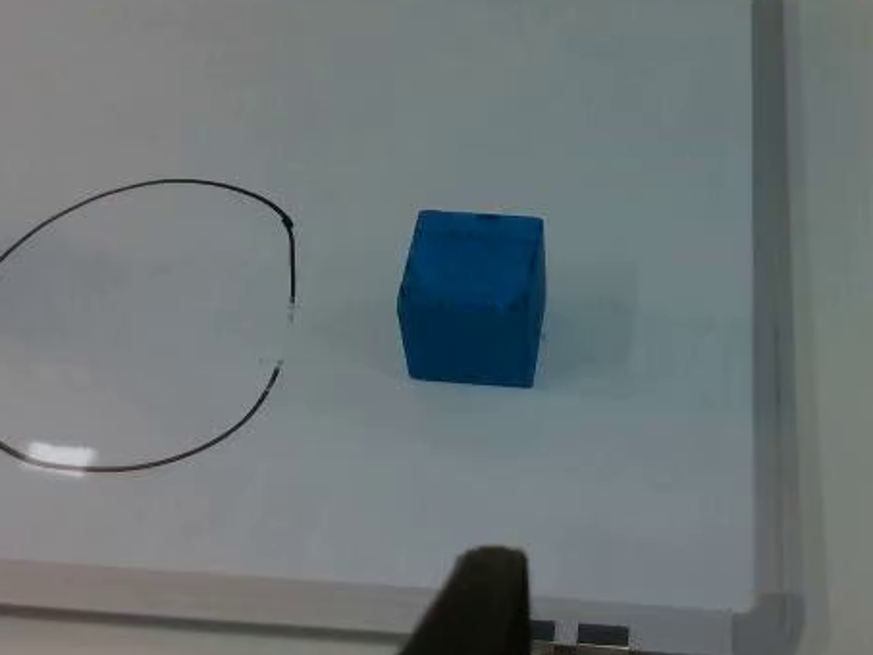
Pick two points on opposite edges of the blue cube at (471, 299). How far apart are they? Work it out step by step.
Real size ~ 6.8 cm
Edge pixels: (465, 384), (478, 215)
Apparent size = sqrt((478 - 465)**2 + (384 - 215)**2) = 169 px
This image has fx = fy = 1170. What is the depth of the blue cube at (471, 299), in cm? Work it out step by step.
Distance = focal length * real size / apparent size = 1170 * 6.8 / 169 = 47.1 cm
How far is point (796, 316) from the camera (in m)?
0.495
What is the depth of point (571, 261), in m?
0.514
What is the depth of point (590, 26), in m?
0.623
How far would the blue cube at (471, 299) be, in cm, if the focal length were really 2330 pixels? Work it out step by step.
Distance = focal length * real size / apparent size = 2330 * 6.8 / 169 = 93.8 cm
